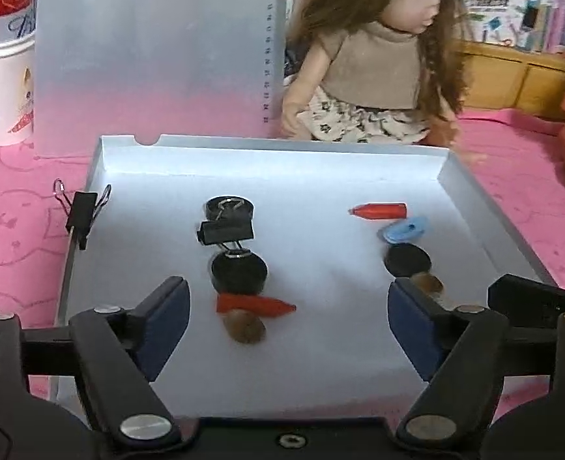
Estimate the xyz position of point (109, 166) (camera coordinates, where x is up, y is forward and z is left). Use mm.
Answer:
(46, 357, 134)

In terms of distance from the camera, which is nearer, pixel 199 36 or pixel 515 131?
pixel 199 36

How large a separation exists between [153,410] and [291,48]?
16.82 inches

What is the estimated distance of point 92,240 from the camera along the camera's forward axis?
0.302 metres

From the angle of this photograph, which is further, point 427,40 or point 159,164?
point 427,40

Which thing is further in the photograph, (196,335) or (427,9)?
(427,9)

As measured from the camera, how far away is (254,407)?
240mm

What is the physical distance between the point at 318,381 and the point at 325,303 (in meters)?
0.058

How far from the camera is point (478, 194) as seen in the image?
1.241 feet

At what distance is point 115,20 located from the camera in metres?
0.367

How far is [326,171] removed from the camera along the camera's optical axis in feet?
1.306

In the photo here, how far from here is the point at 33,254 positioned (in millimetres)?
293

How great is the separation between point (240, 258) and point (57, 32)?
241 mm

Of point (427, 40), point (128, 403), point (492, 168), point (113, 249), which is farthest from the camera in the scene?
point (492, 168)

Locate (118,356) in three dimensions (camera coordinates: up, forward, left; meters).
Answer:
(-0.023, 0.082, 0.029)

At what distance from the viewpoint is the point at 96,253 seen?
295 millimetres

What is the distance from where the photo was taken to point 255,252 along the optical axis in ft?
1.065

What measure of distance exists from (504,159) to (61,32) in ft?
1.509

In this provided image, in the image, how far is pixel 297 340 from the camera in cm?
27.6

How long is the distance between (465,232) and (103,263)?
0.903 feet

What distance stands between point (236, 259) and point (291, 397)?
95mm

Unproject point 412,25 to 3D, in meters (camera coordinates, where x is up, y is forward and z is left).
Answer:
(0.179, 0.392, -0.116)

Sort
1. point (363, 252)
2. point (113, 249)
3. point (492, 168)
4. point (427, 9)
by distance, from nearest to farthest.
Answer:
1. point (113, 249)
2. point (363, 252)
3. point (427, 9)
4. point (492, 168)
